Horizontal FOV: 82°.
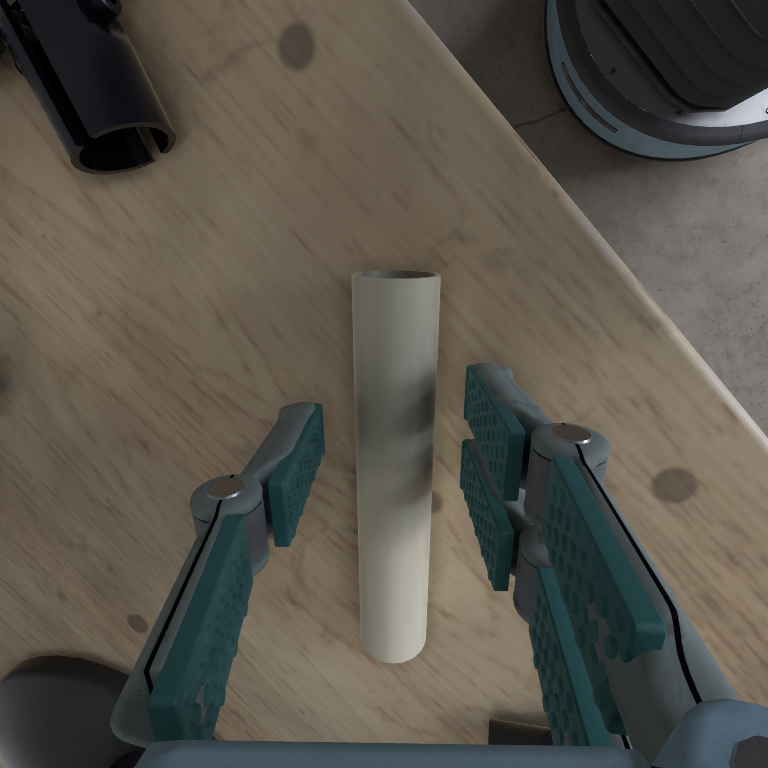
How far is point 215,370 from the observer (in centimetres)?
18.2

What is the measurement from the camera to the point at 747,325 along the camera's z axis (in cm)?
90.9

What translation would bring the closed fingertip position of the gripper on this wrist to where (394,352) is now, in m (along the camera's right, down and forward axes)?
(0.000, -0.030, 0.003)

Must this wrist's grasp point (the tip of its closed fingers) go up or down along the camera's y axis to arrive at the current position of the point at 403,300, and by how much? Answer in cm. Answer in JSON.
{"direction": "up", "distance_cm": 4.5}

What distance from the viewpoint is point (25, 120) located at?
16.6 cm

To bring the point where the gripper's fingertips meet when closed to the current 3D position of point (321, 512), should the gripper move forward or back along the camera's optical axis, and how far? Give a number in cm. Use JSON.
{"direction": "forward", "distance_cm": 6.5}

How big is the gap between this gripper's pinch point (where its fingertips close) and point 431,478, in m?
0.04

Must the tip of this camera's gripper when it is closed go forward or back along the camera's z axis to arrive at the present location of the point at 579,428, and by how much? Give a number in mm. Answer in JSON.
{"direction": "back", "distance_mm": 39}

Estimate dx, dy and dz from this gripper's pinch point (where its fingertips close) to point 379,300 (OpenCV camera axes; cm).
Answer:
(-0.4, -4.5, -0.1)

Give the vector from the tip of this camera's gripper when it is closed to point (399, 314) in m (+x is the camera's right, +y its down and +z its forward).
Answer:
(0.002, -0.041, -0.001)

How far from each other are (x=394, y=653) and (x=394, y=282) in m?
0.14

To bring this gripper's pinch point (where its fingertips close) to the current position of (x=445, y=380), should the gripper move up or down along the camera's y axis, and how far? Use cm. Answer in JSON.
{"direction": "up", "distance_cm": 2.2}

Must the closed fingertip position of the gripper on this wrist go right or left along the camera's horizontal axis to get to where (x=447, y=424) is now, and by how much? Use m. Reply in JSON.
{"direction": "right", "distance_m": 0.021}

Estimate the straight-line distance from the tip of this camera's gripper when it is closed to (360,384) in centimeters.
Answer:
2.6

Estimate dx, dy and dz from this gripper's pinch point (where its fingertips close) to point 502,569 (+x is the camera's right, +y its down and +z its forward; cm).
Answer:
(2.6, 2.4, -2.4)

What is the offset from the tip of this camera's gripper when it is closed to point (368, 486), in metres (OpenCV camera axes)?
(-0.008, 0.015, 0.023)

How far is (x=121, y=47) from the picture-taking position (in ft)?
0.43

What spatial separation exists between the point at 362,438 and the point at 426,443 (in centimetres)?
2.2

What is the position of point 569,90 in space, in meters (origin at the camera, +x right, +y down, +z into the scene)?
(0.314, -0.497, 0.742)
